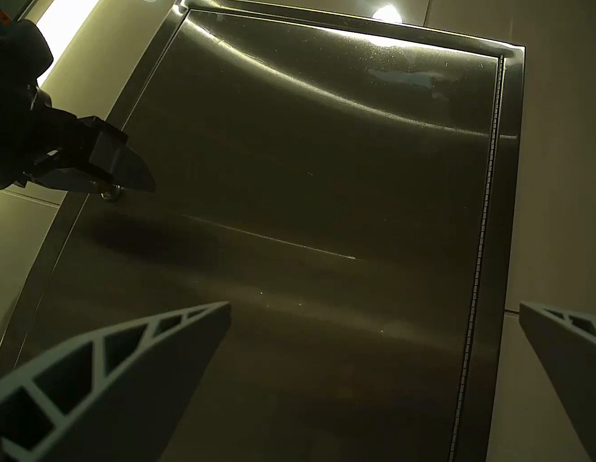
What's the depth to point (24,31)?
~30.1 centimetres

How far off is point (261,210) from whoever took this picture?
~42.0 centimetres

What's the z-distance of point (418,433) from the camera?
~33.3 centimetres

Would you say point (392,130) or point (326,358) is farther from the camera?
point (392,130)

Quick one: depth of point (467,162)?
~40.5 centimetres

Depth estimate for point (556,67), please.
~43.3 centimetres

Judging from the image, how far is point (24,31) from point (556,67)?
~50.8 centimetres

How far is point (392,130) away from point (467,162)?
~8.2 centimetres

